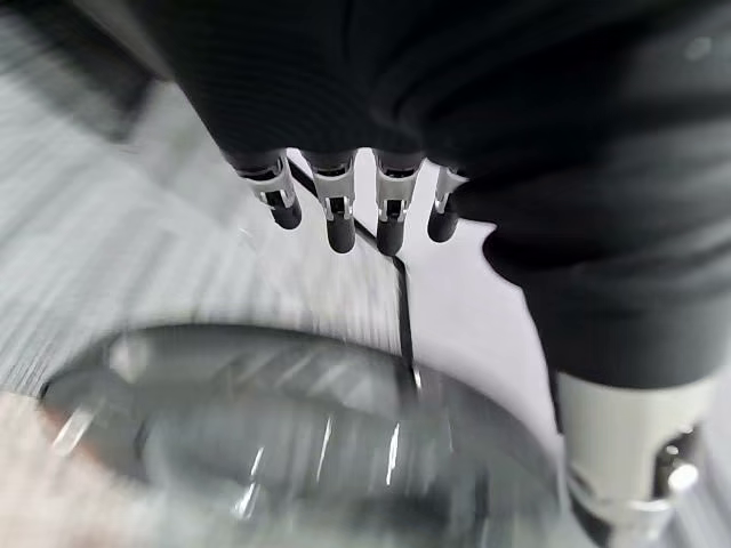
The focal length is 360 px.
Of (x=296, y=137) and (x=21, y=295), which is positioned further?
(x=21, y=295)

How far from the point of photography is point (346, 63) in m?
0.06

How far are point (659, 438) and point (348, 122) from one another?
0.09m

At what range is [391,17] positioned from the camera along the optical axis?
0.05 metres

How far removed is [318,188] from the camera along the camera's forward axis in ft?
0.52

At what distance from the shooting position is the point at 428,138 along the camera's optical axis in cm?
6.6

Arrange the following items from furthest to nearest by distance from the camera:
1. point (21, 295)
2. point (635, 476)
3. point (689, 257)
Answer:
point (21, 295) > point (635, 476) > point (689, 257)

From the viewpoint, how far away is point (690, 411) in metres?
0.06

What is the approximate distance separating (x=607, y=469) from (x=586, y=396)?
0.061 feet

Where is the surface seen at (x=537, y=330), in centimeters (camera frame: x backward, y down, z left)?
(-7.3, 0.7, -3.3)

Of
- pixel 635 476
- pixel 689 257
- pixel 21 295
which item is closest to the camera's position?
pixel 689 257

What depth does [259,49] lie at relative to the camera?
0.06 meters

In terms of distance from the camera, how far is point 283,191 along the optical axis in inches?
5.64

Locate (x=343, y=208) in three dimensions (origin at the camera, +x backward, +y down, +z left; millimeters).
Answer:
(-168, -41, 15)

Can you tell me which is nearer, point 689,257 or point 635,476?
point 689,257

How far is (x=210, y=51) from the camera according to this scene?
0.204 feet

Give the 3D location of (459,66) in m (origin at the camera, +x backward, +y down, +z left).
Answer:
(-0.052, -0.033, -0.012)

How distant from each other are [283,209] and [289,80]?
0.09 m

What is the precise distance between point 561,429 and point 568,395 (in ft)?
0.05

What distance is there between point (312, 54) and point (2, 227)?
70.2 cm

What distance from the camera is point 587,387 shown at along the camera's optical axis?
0.07m
